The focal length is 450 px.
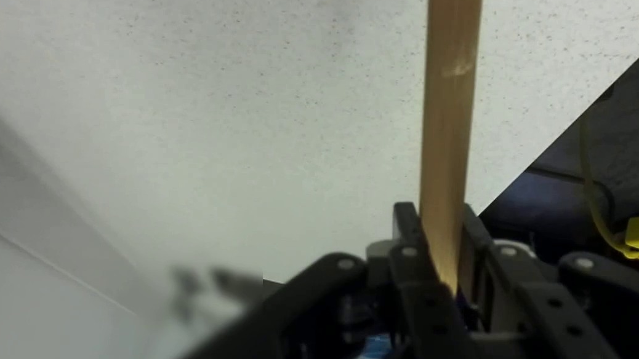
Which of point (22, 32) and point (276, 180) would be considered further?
point (276, 180)

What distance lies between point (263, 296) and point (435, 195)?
1018 millimetres

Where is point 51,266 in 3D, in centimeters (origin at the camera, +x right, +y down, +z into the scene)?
(-46.5, 15.2, 82.1)

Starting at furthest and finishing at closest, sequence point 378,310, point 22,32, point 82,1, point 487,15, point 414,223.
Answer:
point 22,32 → point 82,1 → point 487,15 → point 414,223 → point 378,310

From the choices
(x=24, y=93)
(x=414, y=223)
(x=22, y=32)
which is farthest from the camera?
(x=24, y=93)

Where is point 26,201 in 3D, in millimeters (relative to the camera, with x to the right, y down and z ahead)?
(-439, 33, 709)

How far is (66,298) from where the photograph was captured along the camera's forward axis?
0.887 m

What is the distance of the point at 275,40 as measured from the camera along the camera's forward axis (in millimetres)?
326

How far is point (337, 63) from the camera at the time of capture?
0.331m

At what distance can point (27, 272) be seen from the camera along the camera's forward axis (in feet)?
2.526

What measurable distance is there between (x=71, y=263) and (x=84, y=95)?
51.6 centimetres

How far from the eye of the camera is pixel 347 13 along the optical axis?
0.945 ft

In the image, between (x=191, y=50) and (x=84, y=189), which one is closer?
(x=191, y=50)

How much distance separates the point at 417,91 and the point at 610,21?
0.131 metres

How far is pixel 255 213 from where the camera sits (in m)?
0.631

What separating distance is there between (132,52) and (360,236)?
0.365 metres

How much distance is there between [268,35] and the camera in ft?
1.059

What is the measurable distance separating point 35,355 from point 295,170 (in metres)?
0.671

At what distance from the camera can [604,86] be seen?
0.282m

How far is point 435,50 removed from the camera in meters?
0.119

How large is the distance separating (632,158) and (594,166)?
0.394 ft

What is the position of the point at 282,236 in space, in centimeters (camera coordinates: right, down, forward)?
(-5.6, 8.7, 69.4)

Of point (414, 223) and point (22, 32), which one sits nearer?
point (414, 223)
